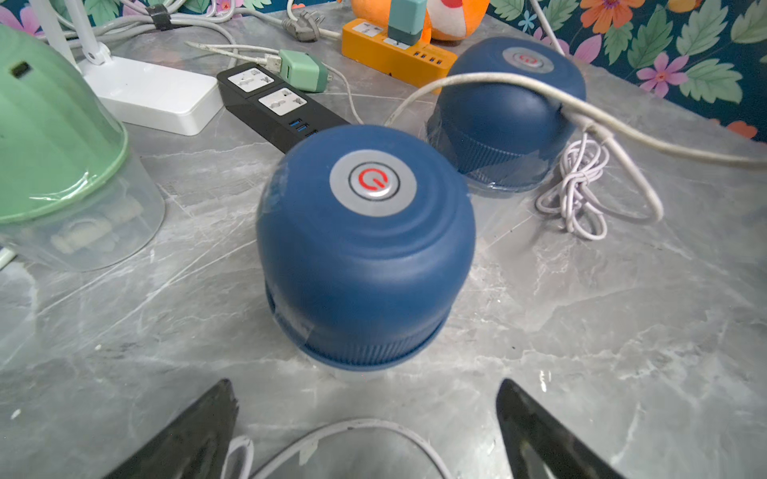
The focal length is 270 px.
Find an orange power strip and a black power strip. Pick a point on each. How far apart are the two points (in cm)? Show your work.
Orange power strip: at (419, 64), depth ≈ 33.9 cm
Black power strip: at (286, 117), depth ≈ 24.4 cm
Offset across the image ≈ 17.4 cm
Depth offset = 33.9 − 24.4 = 9.5 cm
Distance = √(offset across the image² + depth offset²) = √(17.4² + 9.5²) = 19.8 cm
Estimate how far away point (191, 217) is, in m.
0.213
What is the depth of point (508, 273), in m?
0.211
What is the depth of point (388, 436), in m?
0.147
